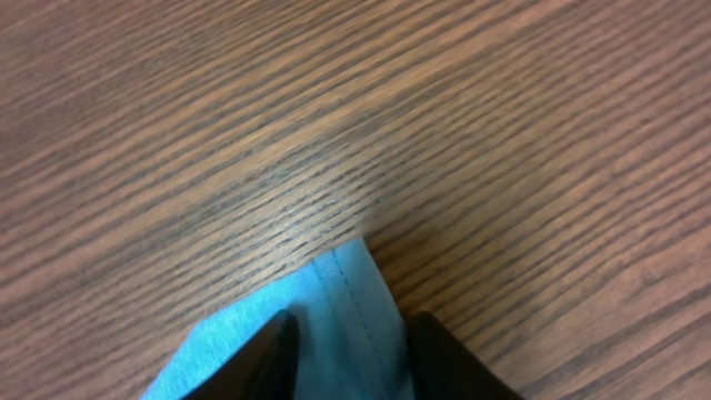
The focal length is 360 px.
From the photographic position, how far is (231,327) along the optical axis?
9.0 centimetres

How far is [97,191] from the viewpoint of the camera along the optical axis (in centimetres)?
10.7

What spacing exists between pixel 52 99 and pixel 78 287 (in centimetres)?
6.0

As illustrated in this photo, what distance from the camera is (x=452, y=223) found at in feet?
0.329

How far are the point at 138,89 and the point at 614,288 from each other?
151mm

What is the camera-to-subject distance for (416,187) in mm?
103

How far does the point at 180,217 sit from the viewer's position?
0.344ft

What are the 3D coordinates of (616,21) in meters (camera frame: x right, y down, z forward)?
(0.080, -0.054, 0.108)

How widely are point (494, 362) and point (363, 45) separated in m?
0.098

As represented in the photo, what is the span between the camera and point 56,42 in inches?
4.56

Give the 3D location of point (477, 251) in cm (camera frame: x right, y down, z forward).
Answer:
(3.4, 1.5, 9.9)

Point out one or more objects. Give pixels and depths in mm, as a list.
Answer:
- shirt (332, 295): 89 mm

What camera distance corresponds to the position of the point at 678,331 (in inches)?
3.72

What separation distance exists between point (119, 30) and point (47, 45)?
0.079ft

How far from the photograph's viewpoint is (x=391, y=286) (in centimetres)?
9.7
